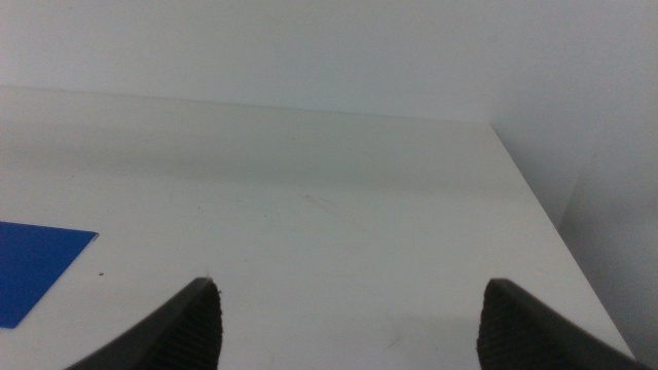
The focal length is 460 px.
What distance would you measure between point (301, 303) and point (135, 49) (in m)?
0.44

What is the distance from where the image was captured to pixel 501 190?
482mm

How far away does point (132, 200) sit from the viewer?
1.382 ft

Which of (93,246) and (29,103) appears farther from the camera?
(29,103)

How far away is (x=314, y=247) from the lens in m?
0.38

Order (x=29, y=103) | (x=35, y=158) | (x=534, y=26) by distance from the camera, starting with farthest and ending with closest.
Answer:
1. (x=29, y=103)
2. (x=534, y=26)
3. (x=35, y=158)

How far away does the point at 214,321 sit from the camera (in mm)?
113

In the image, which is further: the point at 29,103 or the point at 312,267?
the point at 29,103

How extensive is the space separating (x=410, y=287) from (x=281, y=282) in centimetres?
9.6

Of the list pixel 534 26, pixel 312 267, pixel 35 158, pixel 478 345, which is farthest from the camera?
pixel 534 26

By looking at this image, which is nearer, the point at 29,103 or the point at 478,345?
the point at 478,345

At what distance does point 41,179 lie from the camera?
0.45m

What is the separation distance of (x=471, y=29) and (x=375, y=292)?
38.9cm

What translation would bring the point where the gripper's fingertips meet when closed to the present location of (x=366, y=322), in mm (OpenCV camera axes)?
(22, 58, 193)

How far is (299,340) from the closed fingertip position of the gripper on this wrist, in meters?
0.19

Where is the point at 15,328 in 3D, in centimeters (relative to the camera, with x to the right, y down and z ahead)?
(-19.1, 8.8, 29.0)

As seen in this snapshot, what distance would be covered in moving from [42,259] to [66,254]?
1.6 centimetres

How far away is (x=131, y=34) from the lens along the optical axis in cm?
59.1

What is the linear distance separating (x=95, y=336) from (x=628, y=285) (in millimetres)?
568

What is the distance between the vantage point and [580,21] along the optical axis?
564 millimetres

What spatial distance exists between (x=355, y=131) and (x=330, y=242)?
24.1 centimetres

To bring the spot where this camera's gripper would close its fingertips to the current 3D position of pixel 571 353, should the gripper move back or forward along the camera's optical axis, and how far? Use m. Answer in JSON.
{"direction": "back", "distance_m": 0.038}

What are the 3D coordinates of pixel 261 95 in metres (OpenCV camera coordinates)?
(-0.082, -0.124, 0.626)

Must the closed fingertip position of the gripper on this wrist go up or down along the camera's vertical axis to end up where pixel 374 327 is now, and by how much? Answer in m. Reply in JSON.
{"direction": "down", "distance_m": 0.061}

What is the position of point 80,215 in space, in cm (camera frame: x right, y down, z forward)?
(-20.6, 2.4, 39.8)

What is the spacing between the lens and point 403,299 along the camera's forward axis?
1.093 ft

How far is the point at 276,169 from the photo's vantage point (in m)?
0.49
